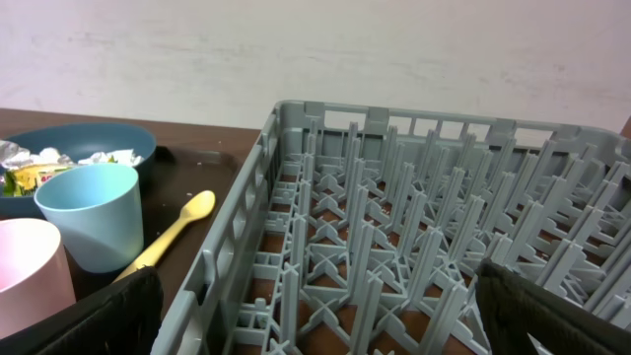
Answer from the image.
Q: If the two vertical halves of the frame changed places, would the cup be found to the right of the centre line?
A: Yes
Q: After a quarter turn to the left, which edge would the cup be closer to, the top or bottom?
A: Bottom
